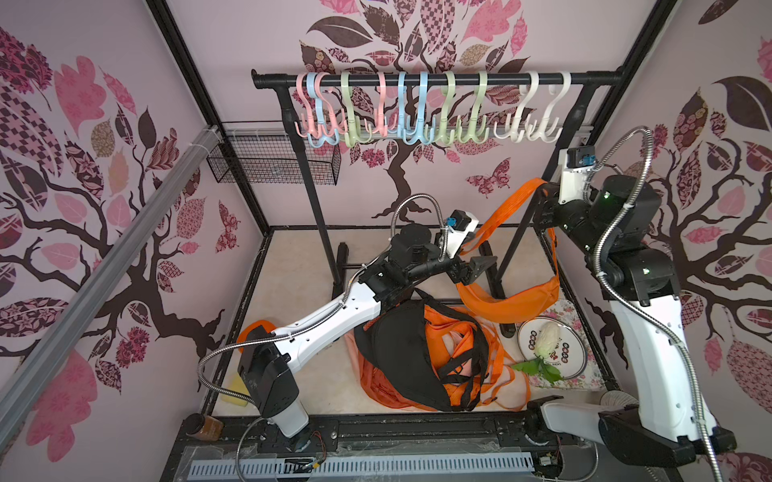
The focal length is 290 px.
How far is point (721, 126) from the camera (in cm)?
60.0
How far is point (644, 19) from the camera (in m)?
0.74
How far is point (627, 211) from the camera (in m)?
0.39
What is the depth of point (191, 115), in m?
0.85
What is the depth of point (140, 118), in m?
0.65
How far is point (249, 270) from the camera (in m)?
1.15
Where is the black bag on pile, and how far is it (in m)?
(428, 350), 0.805 m
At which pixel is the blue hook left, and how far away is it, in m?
(311, 79), 0.512 m
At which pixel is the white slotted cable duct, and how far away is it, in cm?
(506, 463), 71.7 cm
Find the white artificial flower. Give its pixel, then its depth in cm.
(547, 340), 86.6 cm
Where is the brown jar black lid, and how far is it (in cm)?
(197, 426), 67.3 cm
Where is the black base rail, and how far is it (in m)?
(489, 431), 0.759 m
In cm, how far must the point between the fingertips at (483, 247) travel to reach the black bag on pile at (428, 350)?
33.7
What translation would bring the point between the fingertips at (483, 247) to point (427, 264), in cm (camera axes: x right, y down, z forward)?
-13.4, 3.4, -7.2
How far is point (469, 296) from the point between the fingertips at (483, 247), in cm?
19.7
